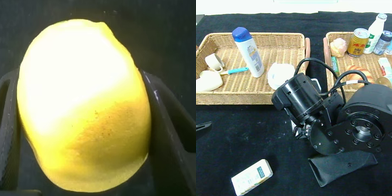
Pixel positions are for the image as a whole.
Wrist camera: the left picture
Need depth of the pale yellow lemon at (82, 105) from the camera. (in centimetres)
Looks like 9.5 cm.
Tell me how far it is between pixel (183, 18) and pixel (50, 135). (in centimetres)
Estimated: 9.4 cm.
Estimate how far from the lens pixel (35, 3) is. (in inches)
It's about 4.7 in away.
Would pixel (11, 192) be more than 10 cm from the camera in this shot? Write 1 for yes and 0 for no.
0
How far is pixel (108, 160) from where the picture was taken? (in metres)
Maybe 0.105 m.
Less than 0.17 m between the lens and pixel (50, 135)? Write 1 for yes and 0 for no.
1
